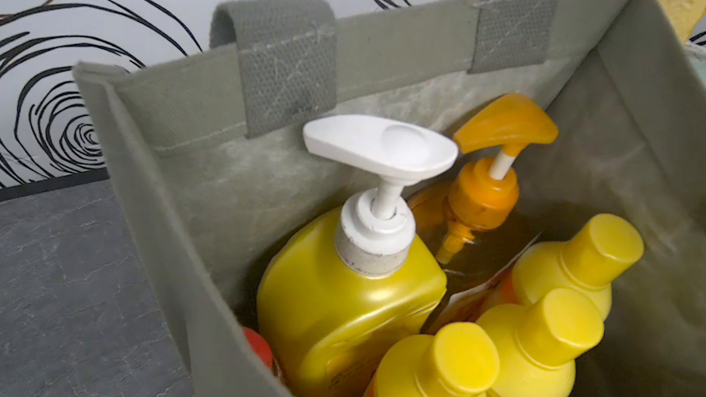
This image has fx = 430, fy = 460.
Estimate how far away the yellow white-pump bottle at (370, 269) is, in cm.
21.5
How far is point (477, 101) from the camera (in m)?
0.209
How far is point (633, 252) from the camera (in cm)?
20.2
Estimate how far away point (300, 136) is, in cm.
17.0
